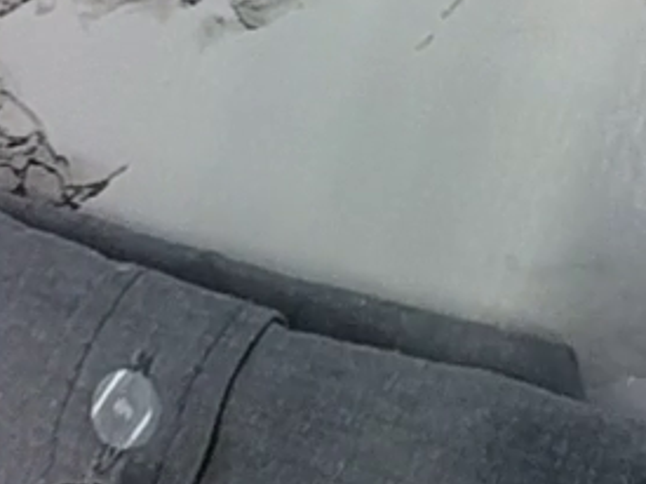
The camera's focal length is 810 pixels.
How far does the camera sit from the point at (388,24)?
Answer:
roughly 140 millimetres
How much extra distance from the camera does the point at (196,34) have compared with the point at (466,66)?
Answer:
roughly 22 millimetres
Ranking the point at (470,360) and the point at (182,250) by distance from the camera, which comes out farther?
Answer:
the point at (182,250)
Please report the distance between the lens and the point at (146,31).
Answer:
roughly 161 millimetres
